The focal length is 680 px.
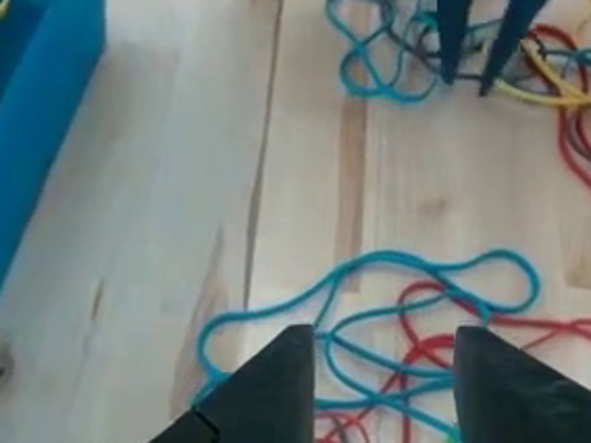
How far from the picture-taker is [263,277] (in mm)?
267

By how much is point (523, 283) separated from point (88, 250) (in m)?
0.176

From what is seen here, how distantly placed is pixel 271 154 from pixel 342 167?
0.031 meters

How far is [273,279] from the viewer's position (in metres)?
0.267

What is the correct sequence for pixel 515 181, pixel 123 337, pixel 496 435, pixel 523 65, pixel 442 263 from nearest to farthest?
pixel 496 435 < pixel 123 337 < pixel 442 263 < pixel 515 181 < pixel 523 65

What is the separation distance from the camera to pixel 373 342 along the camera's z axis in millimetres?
258

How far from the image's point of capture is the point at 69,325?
0.252m

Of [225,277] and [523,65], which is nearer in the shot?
[225,277]

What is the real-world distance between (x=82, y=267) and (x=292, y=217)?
85 mm

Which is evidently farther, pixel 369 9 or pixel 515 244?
pixel 369 9

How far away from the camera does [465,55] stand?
0.329 metres

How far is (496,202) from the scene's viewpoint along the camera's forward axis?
292 mm

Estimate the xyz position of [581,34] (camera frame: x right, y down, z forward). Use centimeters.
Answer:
(14.8, -9.7, 34.3)

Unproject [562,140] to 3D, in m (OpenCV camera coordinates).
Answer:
(0.126, -0.038, 0.311)

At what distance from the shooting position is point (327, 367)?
25.2 cm

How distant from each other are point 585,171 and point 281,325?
0.522 ft

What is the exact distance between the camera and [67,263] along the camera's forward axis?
0.263 metres

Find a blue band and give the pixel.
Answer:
(373, 55)
